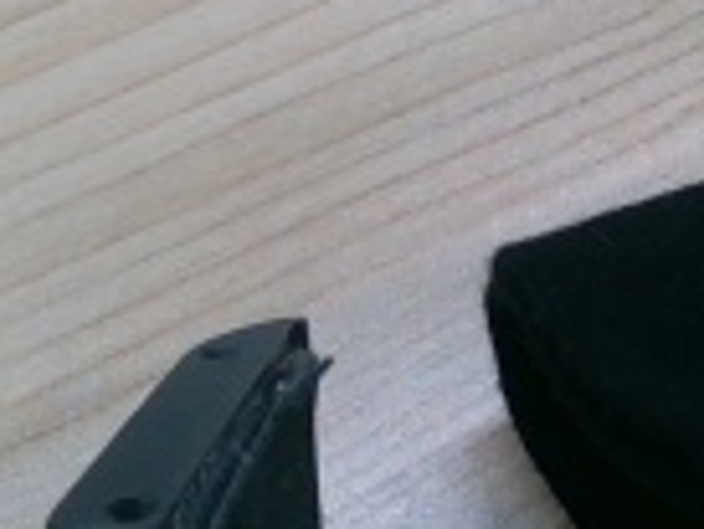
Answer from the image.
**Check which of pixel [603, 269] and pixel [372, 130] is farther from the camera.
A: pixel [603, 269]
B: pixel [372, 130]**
B

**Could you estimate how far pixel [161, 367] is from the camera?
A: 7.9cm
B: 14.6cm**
B

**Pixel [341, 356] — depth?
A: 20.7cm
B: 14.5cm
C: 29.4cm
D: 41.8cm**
B

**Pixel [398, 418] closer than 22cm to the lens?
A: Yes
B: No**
A

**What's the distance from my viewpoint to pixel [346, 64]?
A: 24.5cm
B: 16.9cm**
B

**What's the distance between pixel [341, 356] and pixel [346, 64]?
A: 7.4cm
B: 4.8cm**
B

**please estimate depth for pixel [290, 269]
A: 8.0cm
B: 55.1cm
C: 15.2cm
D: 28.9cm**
C

